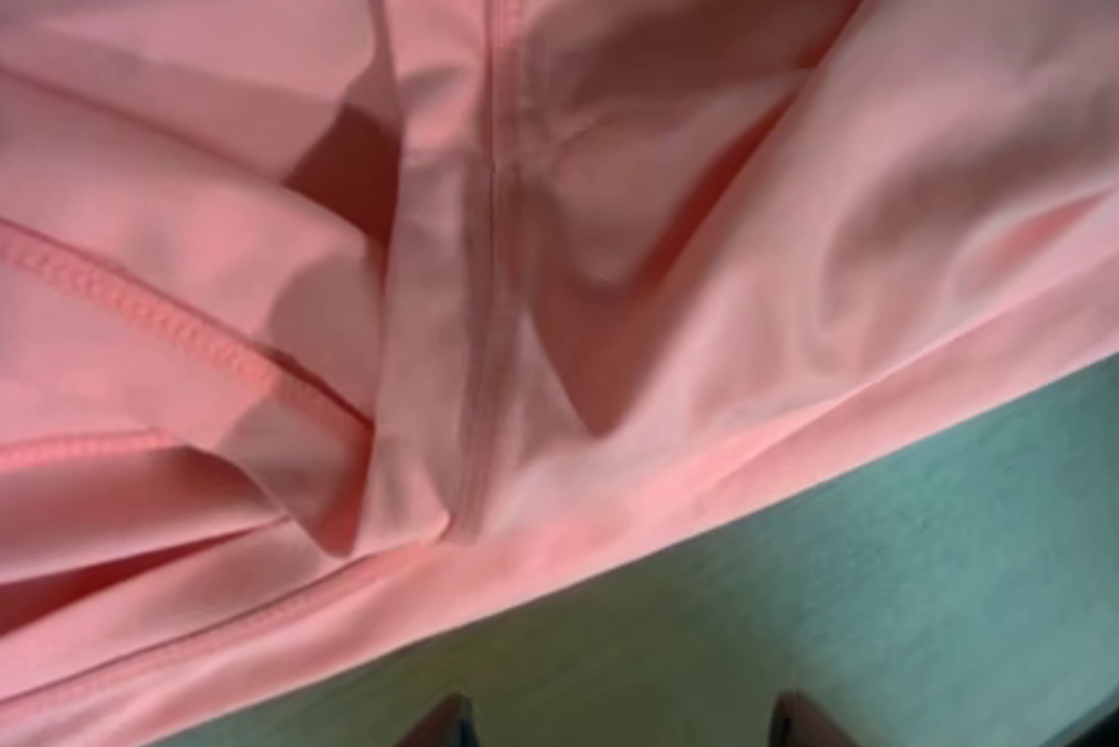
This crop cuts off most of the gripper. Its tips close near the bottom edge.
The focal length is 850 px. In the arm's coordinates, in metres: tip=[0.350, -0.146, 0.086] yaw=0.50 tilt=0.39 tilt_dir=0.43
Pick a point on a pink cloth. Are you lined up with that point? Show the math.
Pink cloth: at (362, 281)
Where the gripper would land: (480, 459)
Offset right in the image ≈ -0.015 m
Offset up in the image ≈ 0.031 m
Image right, in the arm's axes = (cos(yaw), sin(yaw)) = (cos(0.50), sin(0.50)) = (0.878, 0.479)
Image up, in the arm's axes = (-sin(yaw), cos(yaw)) = (-0.479, 0.878)
Move = offset right * image right + offset up * image up = -0.015 * (0.878, 0.479) + 0.031 * (-0.479, 0.878) = (-0.028, 0.020) m
Target = tip + move = (0.350, -0.146) + (-0.028, 0.020) = (0.322, -0.126) m
Length of the move = sqrt((-0.028)^2 + 0.020^2) = 0.034 m
Lined up (within 0.02 m)? 0.034 >= 0.02, so no
